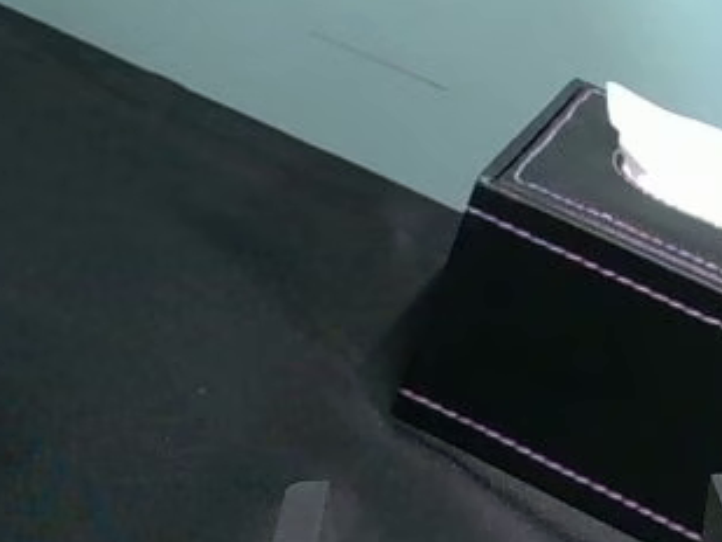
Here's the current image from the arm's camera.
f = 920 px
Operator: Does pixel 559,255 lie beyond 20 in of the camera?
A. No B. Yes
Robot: A
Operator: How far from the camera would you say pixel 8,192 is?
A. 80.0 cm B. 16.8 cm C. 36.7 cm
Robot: C
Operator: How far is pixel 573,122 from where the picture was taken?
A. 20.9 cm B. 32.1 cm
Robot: B
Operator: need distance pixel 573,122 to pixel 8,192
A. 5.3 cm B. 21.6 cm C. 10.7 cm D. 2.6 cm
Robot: B
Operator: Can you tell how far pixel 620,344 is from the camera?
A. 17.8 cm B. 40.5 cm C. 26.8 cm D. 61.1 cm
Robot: C
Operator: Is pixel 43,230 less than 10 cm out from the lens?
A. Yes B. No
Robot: B
